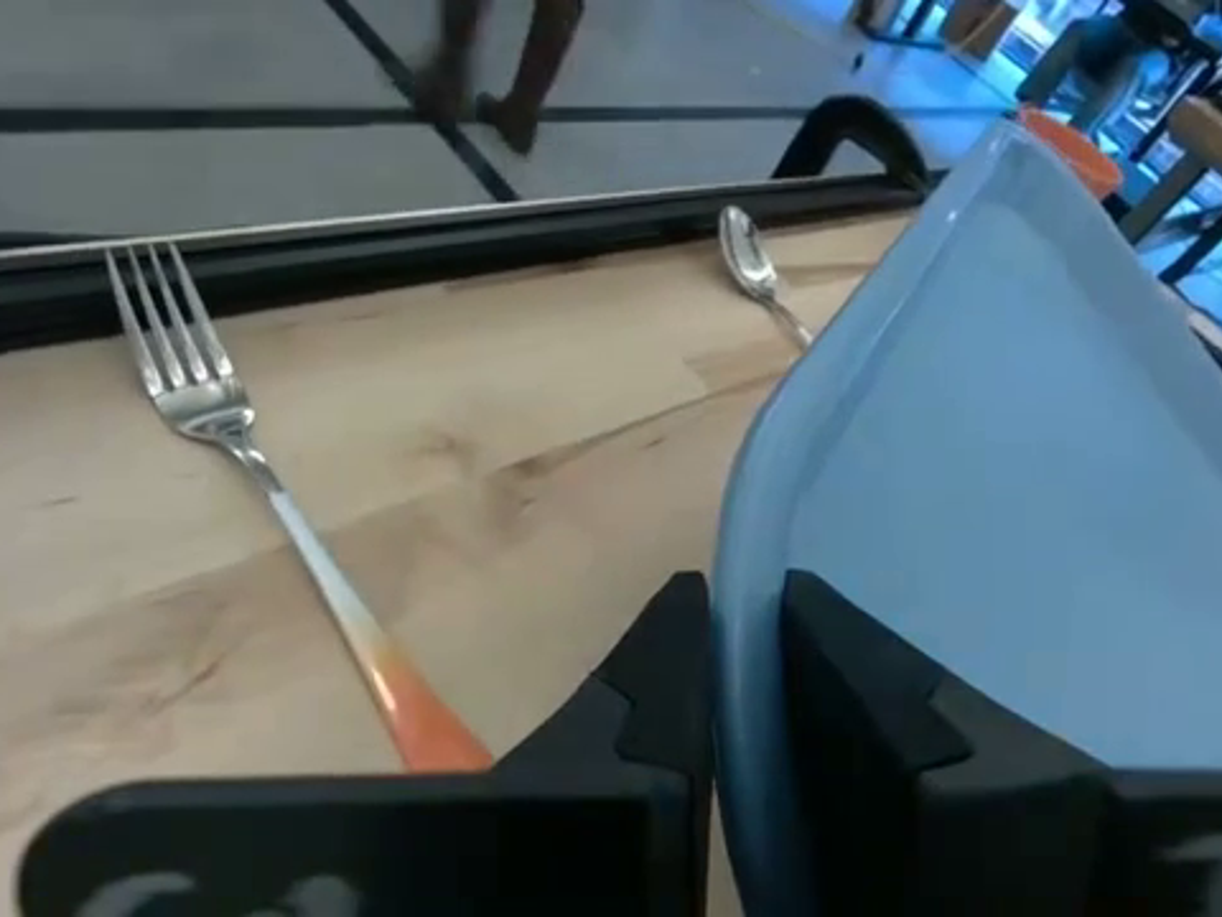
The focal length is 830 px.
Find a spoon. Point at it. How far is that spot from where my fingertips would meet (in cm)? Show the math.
Where the fingertips would meet: pixel (744, 611), depth ~ 11.0 cm
Spoon: pixel (747, 258), depth ~ 44.1 cm
Forward = object depth - fingertip depth = 44.1 - 11.0 = 33.1 cm
Right of the fingertips ~ 3.2 cm
Down from the fingertips ~ -13.1 cm
Total distance = sqrt(forward**2 + right**2 + down**2) = sqrt(33.1**2 + 3.2**2 + (-13.1)**2) = 35.7 cm
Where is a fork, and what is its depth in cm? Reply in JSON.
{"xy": [192, 385], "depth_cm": 26.5}
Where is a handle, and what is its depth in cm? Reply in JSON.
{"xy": [436, 739], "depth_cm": 22.7}
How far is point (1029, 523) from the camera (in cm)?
17.1
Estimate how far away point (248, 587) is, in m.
0.23
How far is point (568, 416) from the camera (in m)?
0.33
